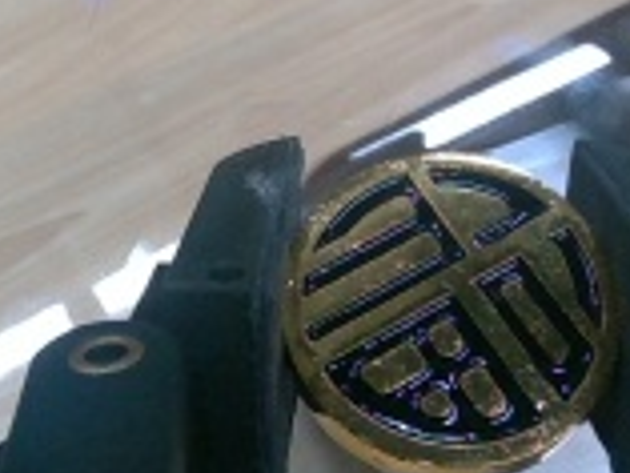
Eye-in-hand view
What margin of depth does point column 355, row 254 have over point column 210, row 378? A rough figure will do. ~2 cm.
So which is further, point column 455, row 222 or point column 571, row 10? Point column 571, row 10.
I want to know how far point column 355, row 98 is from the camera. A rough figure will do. ~33 cm.
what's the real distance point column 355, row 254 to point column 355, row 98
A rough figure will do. ~24 cm.
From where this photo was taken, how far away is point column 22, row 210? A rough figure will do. ~31 cm.
